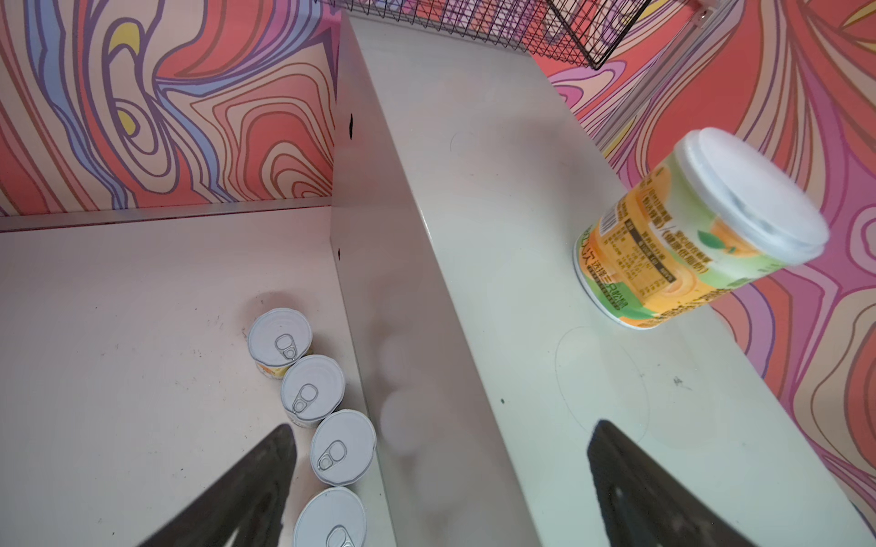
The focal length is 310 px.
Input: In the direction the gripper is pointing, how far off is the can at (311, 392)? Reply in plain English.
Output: 0.214 metres more.
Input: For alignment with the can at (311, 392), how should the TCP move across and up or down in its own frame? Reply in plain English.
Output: Move 0.156 metres left and 0.210 metres down.
